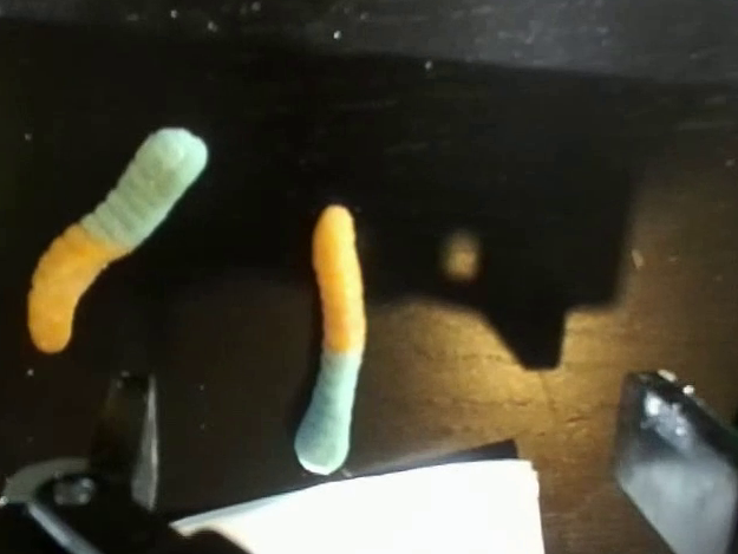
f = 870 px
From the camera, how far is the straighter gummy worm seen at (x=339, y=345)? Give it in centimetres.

17.7 cm.

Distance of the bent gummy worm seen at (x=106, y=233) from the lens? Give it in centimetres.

16.1 cm.

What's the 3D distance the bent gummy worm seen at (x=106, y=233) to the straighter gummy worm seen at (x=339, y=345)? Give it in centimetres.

5.2 cm.

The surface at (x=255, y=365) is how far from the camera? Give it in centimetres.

18.0 cm.

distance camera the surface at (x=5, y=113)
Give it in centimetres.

15.7 cm.

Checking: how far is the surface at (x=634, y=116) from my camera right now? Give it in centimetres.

17.6 cm.

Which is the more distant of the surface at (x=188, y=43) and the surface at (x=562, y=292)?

The surface at (x=562, y=292).

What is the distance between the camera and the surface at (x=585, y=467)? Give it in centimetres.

19.9 cm.

